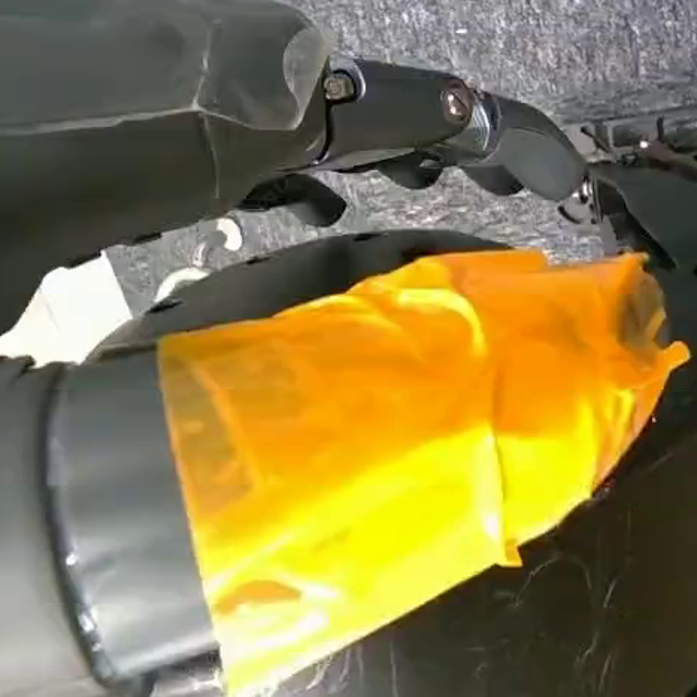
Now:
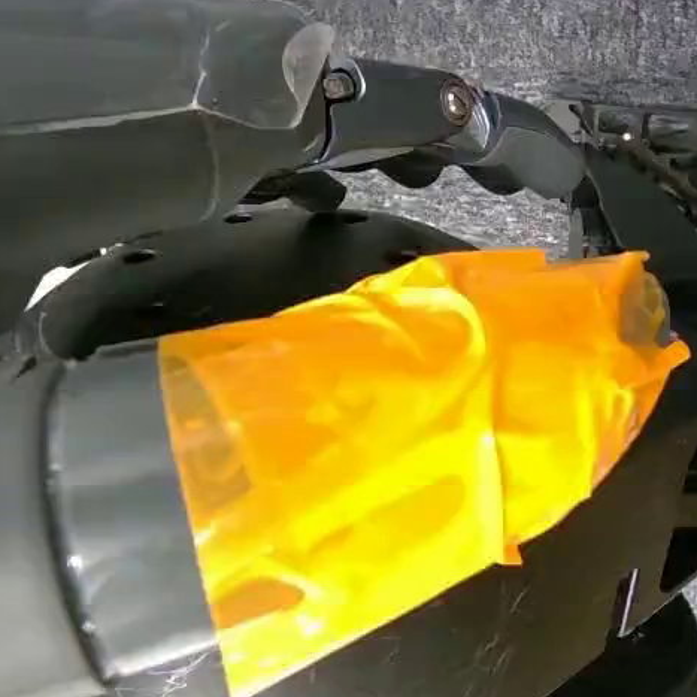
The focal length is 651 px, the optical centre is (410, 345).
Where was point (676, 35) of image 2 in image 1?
[672, 38]
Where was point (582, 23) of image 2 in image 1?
[577, 49]
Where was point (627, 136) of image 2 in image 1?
[644, 144]
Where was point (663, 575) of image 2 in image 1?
out of view
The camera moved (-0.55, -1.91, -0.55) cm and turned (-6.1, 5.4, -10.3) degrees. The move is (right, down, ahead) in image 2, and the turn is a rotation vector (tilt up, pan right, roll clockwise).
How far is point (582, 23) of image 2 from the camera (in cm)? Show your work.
In image 1: (577, 49)
Lens distortion: small
Corrected for the turn = (577, 49) rotated by (6.1, -5.4, 10.3) degrees = (578, 1)
Shift in y = 1 - 23 = -22 px
Pixels from centre = 1 - 345 = -344 px
Depth = (focal length * move down - pixels from centre * move ahead) / shift = (651 * (-1.91) - (-344) * (-0.55)) / (-22) = (-1243.41 - 189.2) / (-22) = -1432.61 / (-22) = 65.1 cm
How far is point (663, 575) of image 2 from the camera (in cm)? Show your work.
In image 1: out of view, so can't triangulate
Depth by eye ~ 21.8 cm
